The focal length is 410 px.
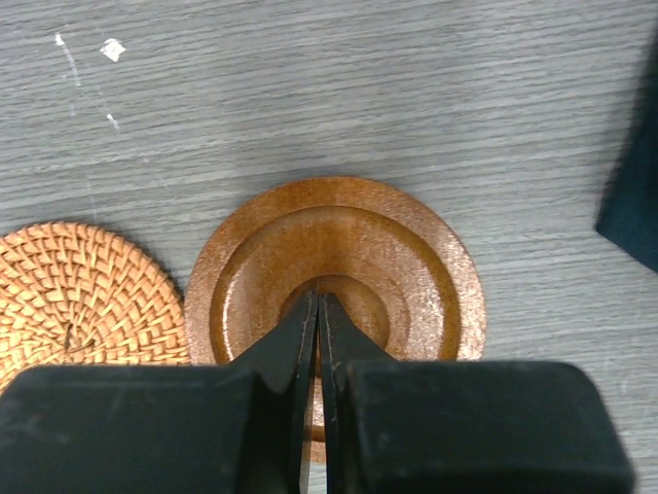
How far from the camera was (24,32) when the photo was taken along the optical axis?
0.464ft

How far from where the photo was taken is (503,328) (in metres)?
0.16

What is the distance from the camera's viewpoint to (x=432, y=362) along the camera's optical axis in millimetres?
34

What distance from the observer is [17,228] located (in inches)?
6.08

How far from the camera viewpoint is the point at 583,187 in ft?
0.48

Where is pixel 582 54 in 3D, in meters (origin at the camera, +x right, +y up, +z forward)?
(0.089, 0.068, 0.138)

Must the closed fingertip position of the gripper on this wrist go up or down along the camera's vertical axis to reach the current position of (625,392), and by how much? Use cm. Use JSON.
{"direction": "down", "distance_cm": 3.8}

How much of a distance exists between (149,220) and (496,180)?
0.13m

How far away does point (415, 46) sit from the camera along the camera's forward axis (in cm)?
13.9

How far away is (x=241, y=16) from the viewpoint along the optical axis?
139 millimetres

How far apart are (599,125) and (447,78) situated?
0.186 ft

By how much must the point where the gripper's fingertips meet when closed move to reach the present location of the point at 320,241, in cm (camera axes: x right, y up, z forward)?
(0.1, 2.1, -0.6)

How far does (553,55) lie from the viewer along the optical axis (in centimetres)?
13.8

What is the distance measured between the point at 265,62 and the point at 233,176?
4.2 centimetres

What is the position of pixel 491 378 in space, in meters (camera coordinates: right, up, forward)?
(0.014, -0.010, 0.033)

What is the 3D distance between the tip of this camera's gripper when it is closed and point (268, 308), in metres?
0.02

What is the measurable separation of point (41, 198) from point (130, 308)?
0.05 metres

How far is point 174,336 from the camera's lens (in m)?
0.15

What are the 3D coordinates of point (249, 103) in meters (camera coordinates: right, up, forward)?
(-0.026, 0.053, 0.144)

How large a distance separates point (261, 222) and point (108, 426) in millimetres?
113

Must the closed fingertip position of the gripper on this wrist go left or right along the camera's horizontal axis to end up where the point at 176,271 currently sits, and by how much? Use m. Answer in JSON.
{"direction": "left", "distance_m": 0.055}
